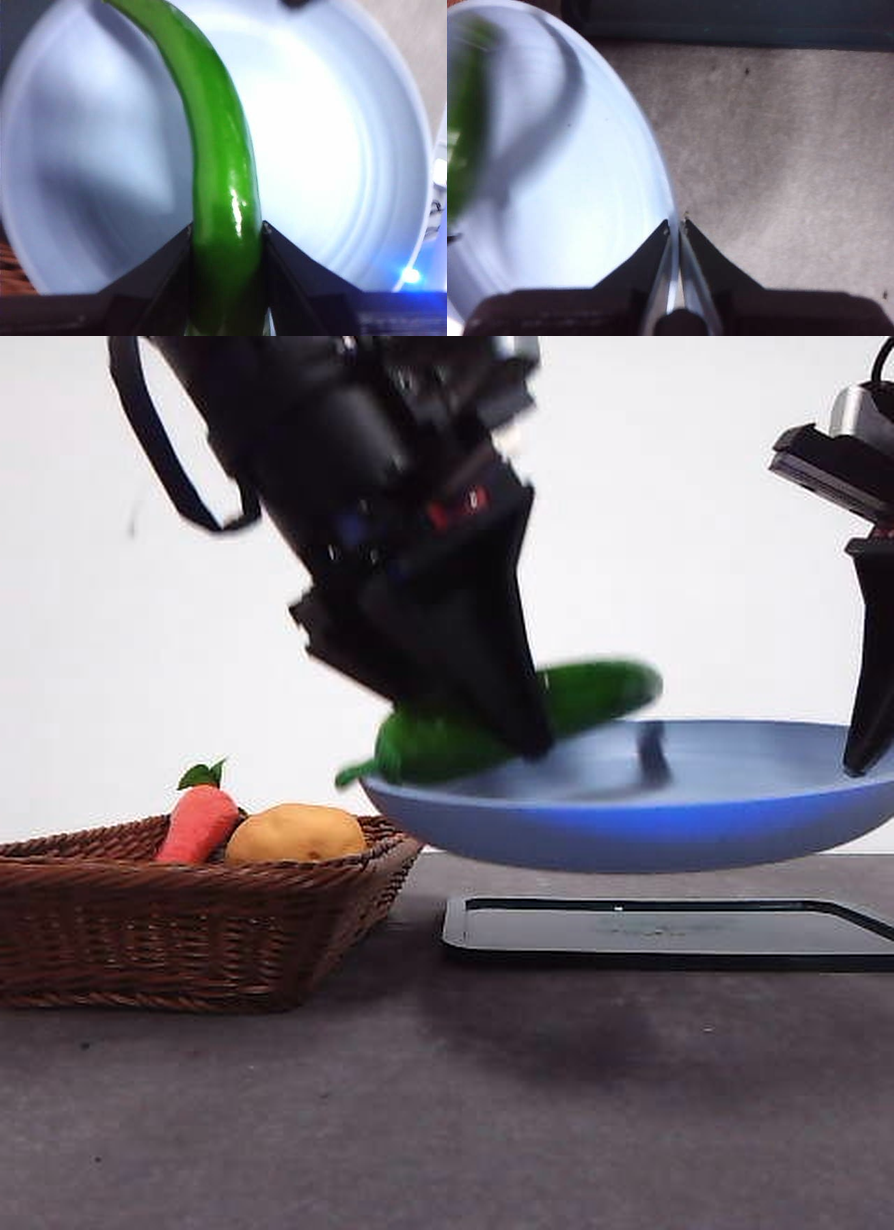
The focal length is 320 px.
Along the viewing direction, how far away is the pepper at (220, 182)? approx. 116 mm
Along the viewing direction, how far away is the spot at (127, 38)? approx. 197 mm
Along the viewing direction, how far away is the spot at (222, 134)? approx. 121 mm
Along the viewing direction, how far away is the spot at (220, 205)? approx. 114 mm
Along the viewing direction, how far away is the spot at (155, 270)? approx. 97 mm
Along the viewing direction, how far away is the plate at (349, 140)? approx. 227 mm
